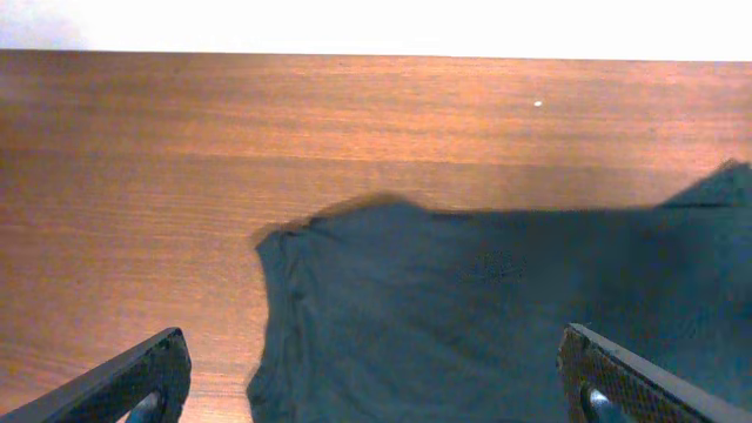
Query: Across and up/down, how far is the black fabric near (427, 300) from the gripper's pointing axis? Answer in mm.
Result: right 53mm, down 189mm
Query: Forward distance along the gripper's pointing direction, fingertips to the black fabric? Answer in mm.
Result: ~251mm
